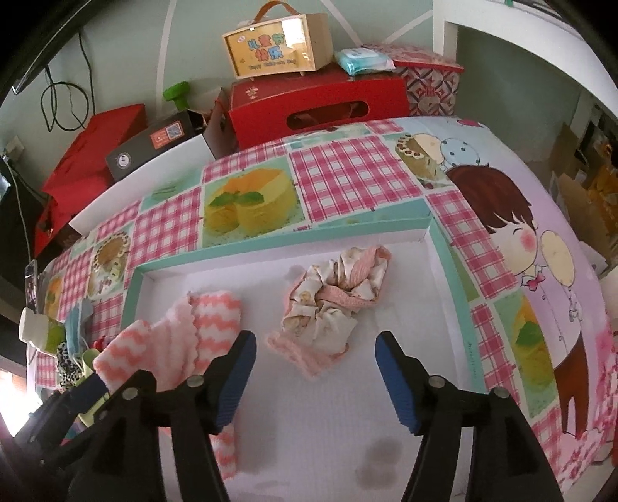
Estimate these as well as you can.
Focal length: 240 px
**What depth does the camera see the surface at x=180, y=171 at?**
33.4 cm

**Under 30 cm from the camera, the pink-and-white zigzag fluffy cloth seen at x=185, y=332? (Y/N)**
Y

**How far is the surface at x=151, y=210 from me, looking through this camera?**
27.9 cm

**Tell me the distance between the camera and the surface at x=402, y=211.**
21.3 cm

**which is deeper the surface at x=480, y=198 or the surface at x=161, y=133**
the surface at x=161, y=133

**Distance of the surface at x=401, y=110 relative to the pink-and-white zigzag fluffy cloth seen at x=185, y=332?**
48.6 cm

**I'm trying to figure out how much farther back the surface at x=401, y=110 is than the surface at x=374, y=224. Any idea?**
17.3 cm

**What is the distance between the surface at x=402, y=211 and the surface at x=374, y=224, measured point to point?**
5.4 cm

